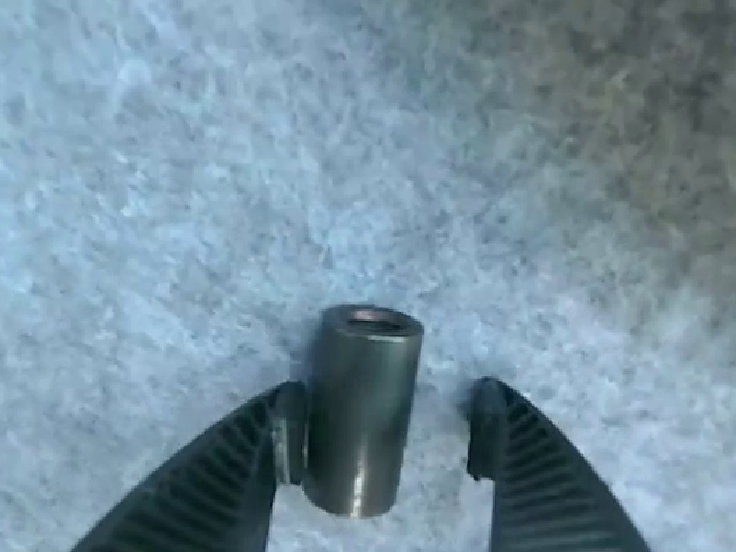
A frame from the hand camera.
Depth estimate for the point at (69, 403), please.

Around 14.7 centimetres.

Quick one: depth of the point at (230, 208)?

Depth: 13.7 centimetres.

Camera-to-point at (686, 321) range?

14.3 centimetres or so.

